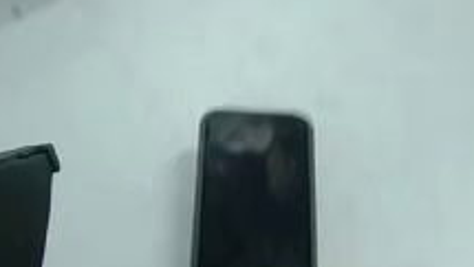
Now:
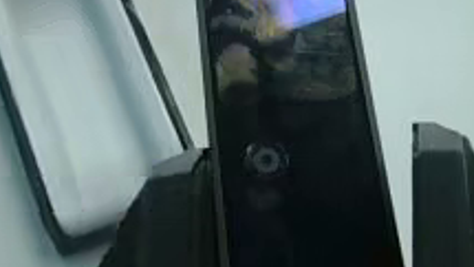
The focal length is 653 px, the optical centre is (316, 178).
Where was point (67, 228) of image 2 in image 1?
out of view
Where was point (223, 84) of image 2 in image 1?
moved
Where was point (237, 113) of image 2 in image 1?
moved
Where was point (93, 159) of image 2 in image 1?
out of view
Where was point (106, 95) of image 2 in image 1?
out of view
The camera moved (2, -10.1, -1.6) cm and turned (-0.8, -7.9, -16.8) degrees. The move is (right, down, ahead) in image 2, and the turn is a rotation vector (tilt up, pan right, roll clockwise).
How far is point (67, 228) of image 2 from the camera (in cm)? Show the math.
In image 1: out of view, so can't triangulate
Estimated depth: about 19.4 cm
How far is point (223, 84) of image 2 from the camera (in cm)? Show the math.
In image 1: it moved, so can't triangulate
Estimated depth: about 11.6 cm
